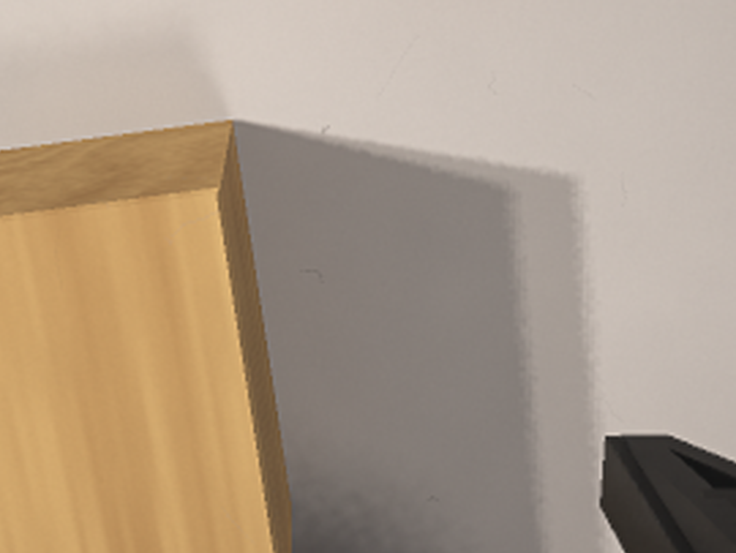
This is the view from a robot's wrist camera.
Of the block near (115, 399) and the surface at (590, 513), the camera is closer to the block near (115, 399).
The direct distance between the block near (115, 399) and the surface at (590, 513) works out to 4.4 inches.
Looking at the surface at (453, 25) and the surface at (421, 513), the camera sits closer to the surface at (453, 25).
